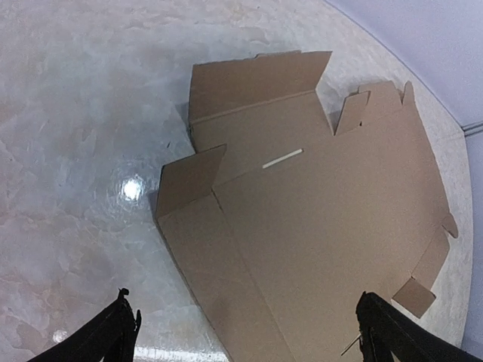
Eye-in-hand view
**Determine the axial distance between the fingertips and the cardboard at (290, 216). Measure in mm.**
about 167 mm

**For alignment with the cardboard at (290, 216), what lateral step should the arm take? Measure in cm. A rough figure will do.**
right by 5 cm

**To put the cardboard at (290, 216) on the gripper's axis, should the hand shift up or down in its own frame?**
down

